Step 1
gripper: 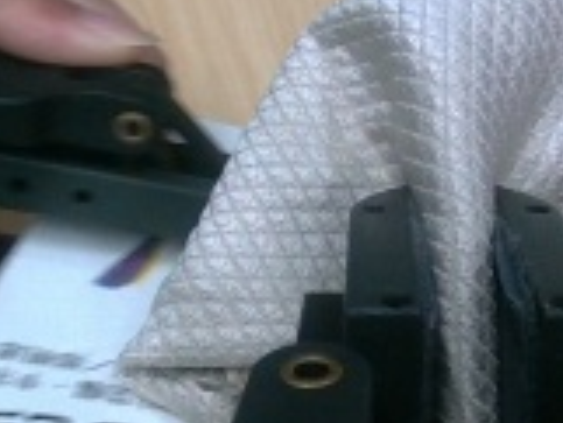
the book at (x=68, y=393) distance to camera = 10.8 cm
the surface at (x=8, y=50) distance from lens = 12.9 cm
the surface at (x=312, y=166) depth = 10.2 cm
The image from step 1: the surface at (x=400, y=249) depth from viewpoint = 8.5 cm
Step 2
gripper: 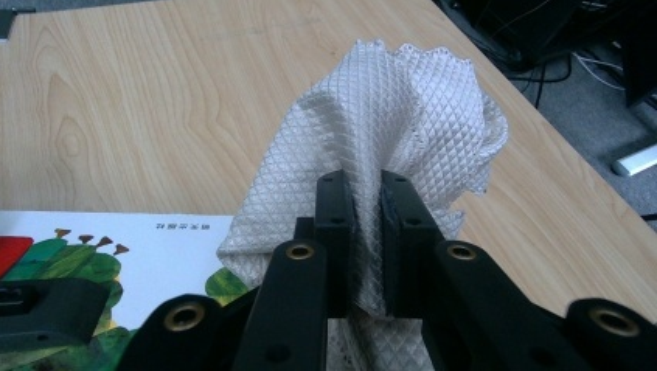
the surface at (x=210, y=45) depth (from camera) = 36.7 cm
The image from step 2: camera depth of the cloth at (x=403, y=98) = 11.0 cm
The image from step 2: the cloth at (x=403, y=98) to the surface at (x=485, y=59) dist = 40.1 cm
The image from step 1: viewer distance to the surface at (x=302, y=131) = 10.3 cm
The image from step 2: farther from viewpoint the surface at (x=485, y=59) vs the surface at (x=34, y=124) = the surface at (x=485, y=59)
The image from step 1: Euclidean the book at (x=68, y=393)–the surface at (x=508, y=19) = 7.9 cm
